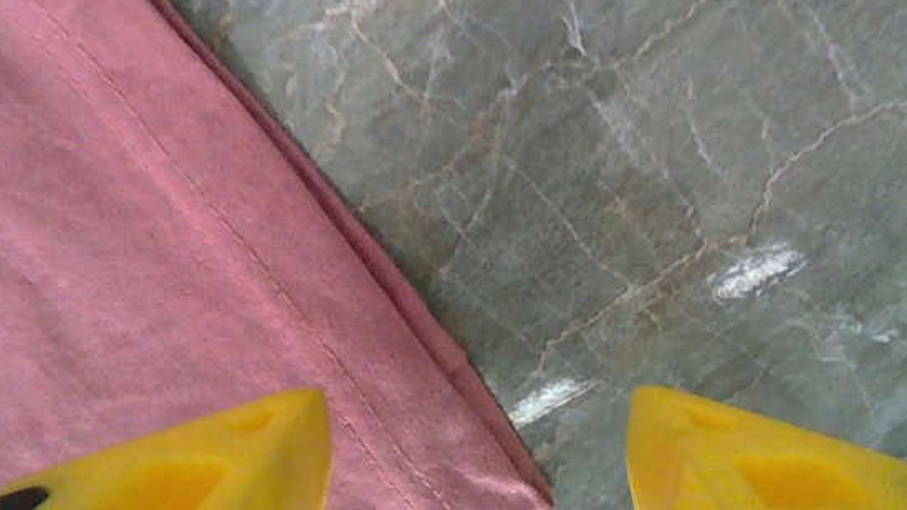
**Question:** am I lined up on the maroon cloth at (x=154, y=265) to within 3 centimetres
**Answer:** no

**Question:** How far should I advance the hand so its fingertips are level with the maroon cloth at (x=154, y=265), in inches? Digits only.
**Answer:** 1.1

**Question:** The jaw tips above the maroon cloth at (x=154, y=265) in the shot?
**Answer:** no

